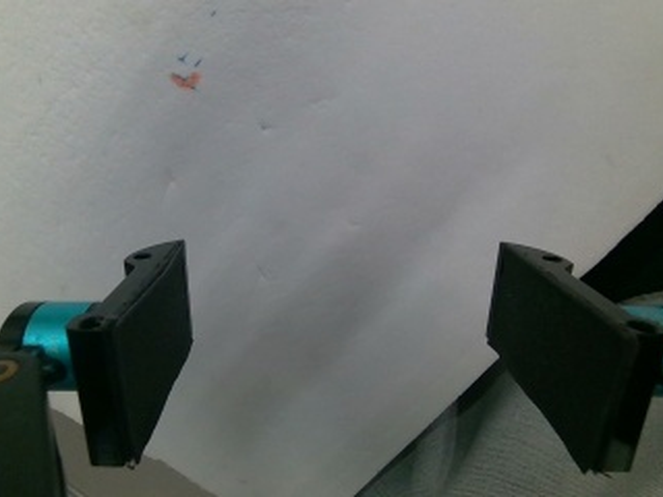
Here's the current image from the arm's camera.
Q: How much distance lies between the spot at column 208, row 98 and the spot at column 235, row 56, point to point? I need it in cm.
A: 1.6 centimeters
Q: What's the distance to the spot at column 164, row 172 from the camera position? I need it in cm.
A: 15.1 centimeters
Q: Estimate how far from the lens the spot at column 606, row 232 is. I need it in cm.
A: 16.2 centimeters
